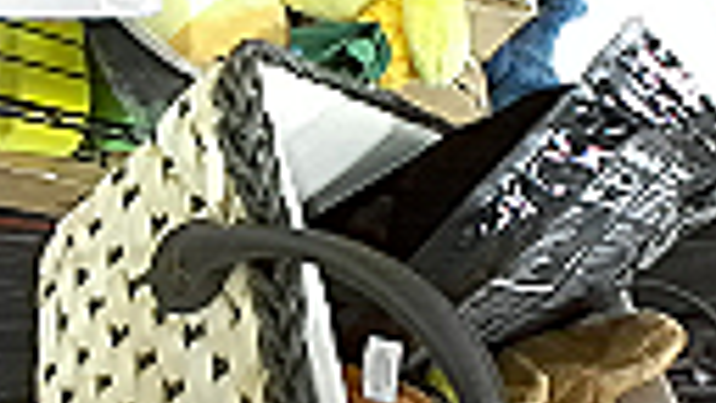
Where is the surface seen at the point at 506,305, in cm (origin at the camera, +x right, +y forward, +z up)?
(8.5, 28.2, -5.9)

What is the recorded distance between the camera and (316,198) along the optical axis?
26.6 cm

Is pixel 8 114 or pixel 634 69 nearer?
pixel 634 69

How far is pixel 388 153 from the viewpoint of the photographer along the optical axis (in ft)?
0.846

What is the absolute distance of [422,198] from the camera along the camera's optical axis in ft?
0.831

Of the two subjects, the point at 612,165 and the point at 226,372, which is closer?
the point at 226,372

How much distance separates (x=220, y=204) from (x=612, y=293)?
29.0 centimetres

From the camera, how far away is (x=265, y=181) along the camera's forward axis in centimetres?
16.7

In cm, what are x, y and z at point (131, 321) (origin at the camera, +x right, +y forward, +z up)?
(-8.1, 17.9, -4.3)

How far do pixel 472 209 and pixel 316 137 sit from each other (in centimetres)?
8.0

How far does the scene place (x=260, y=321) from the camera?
5.53 inches

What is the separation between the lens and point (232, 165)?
16.6 cm

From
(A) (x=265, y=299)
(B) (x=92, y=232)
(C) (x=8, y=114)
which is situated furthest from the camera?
(C) (x=8, y=114)

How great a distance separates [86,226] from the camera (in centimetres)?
21.4

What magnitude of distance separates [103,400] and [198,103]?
0.371 feet

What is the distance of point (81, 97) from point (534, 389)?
0.428m

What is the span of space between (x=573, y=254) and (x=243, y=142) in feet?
0.672

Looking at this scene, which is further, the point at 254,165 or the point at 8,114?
the point at 8,114

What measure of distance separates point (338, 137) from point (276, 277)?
0.103 meters

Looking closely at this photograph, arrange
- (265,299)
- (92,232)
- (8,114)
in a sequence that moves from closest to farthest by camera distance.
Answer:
1. (265,299)
2. (92,232)
3. (8,114)

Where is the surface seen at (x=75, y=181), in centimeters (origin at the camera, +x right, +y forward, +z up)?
(-26.5, 47.7, 1.8)

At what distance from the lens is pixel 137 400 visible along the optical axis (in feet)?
0.552

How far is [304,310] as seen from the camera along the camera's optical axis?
143 millimetres
